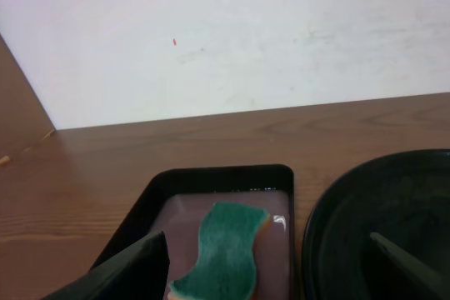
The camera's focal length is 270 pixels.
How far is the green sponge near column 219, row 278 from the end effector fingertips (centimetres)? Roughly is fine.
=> 17 centimeters.
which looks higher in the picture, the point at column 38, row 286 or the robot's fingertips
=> The robot's fingertips.
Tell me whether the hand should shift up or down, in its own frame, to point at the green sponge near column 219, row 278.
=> Down.
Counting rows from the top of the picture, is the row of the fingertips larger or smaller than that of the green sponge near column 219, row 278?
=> Smaller.
